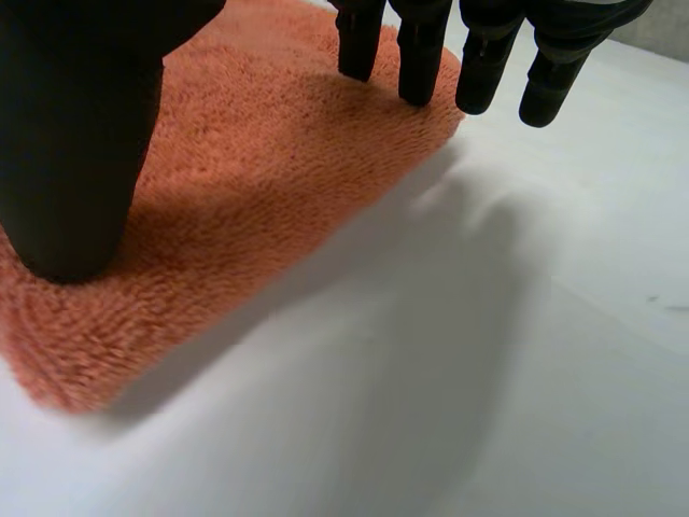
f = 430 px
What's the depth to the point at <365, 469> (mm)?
104mm

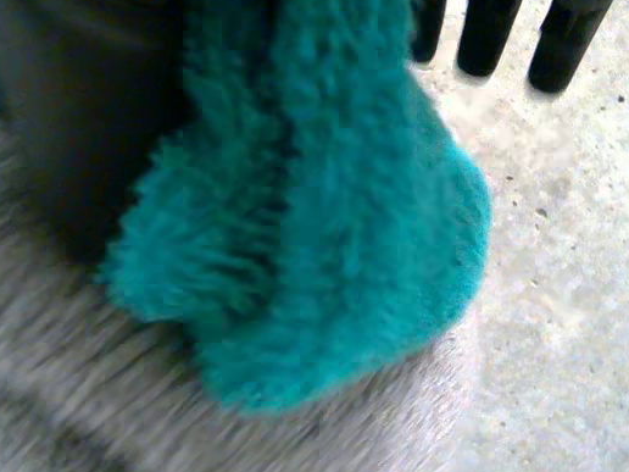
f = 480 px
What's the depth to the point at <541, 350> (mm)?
557mm

